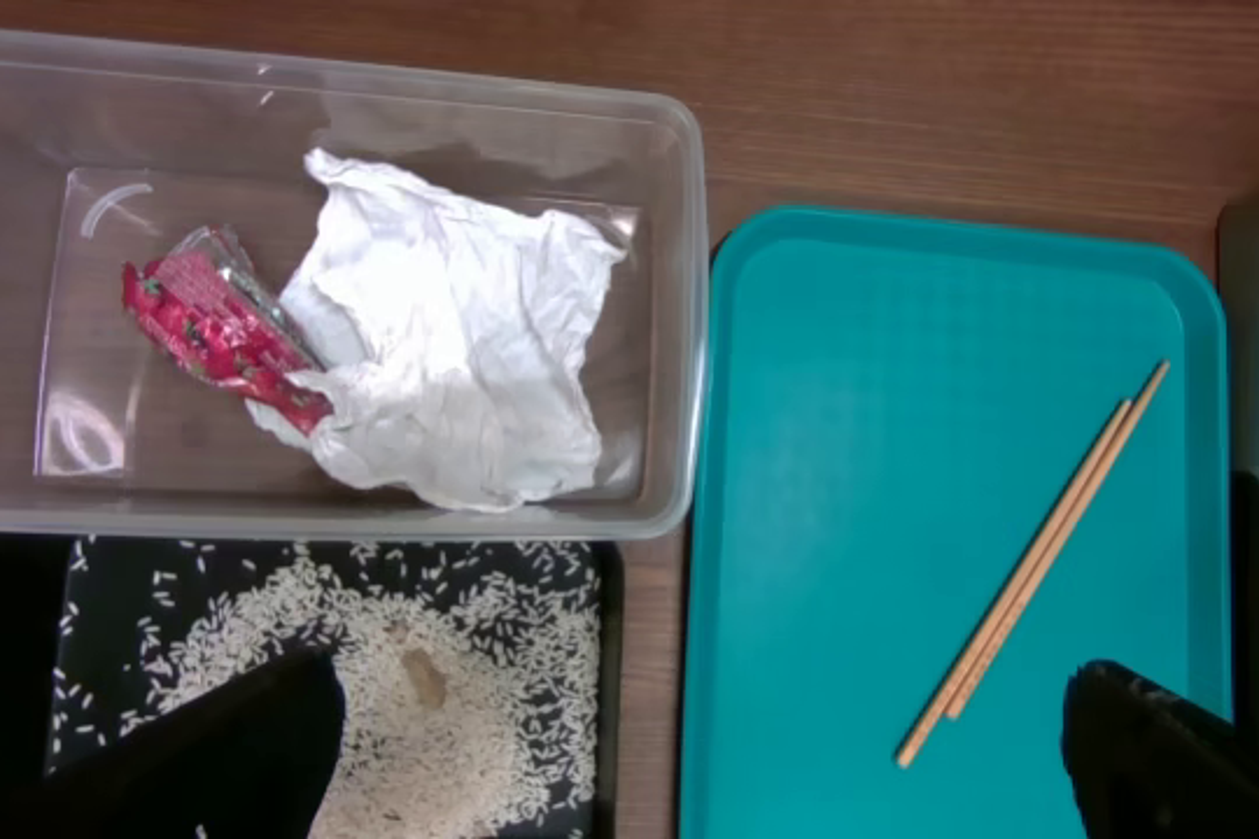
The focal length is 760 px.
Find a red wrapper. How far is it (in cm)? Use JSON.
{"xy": [204, 311], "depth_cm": 34.3}
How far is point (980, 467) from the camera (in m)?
0.42
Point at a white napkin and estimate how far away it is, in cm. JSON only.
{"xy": [441, 299], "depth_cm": 37.3}
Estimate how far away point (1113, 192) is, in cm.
45.9
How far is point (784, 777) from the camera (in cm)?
39.0
